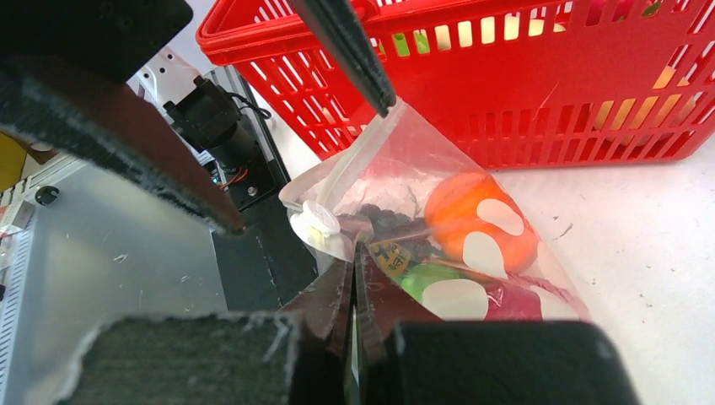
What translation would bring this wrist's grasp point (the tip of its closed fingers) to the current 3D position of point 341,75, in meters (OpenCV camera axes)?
(-0.006, -0.123, 0.155)

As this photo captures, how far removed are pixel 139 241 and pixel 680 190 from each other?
26.70 inches

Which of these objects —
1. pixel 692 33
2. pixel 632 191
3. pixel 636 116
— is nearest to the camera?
pixel 692 33

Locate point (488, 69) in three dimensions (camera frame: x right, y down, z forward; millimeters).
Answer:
(103, -99, 272)

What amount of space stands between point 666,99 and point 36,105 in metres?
0.37

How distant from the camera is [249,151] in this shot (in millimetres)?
551

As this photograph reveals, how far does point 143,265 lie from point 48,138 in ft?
1.66

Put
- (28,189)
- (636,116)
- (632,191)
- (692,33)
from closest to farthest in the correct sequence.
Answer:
1. (692,33)
2. (636,116)
3. (632,191)
4. (28,189)

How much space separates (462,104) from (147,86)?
1.183 feet

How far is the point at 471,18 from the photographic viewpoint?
0.752ft

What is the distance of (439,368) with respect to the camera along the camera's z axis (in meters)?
0.03

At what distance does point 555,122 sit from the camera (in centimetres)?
31.2

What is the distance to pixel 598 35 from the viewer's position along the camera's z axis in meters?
0.23

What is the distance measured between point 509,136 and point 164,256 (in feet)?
1.57

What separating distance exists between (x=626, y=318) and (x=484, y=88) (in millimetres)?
226

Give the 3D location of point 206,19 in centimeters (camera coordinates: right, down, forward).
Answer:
(-12.0, -15.1, 30.5)

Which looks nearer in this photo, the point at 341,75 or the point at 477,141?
the point at 341,75

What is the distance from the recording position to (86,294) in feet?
1.78

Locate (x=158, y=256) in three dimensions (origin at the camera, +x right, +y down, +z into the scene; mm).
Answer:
(-278, 81, 529)

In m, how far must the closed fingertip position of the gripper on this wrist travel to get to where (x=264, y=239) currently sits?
0.34

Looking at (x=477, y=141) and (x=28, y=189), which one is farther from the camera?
(x=28, y=189)

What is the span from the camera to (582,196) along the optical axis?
36.2 cm

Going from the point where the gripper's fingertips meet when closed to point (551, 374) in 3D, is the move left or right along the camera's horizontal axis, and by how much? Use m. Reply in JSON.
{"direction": "right", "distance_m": 0.018}

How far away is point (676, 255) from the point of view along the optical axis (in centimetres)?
31.0

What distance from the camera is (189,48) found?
68.9 centimetres

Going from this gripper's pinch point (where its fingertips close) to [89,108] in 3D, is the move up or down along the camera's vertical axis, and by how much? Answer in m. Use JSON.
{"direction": "up", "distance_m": 0.042}

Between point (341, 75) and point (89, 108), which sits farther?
point (341, 75)
